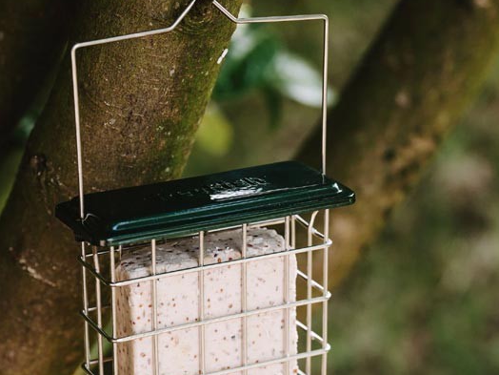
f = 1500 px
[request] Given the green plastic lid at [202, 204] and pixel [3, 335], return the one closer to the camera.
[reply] Closer: the green plastic lid at [202, 204]
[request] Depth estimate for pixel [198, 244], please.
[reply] Maybe 91.2 cm.
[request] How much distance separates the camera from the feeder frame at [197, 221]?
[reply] That's 84.6 cm.
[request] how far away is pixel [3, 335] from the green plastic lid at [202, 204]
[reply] Around 27.9 cm, point to point.
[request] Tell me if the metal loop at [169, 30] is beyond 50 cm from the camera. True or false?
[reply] true
